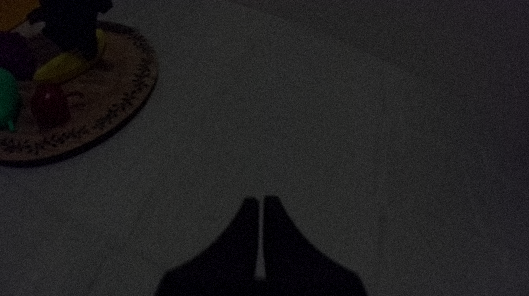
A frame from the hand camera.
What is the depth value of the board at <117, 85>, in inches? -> 14.2
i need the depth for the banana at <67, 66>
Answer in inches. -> 13.6
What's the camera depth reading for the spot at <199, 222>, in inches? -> 11.0
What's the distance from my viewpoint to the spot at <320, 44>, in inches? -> 21.9
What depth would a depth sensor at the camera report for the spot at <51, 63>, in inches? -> 13.4
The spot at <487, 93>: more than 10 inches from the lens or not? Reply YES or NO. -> YES.
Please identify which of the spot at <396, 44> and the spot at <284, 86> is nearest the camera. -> spot at <284, 86>
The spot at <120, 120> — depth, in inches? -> 12.7
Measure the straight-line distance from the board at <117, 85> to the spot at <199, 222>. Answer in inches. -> 8.7
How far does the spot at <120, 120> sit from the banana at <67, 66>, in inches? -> 5.4
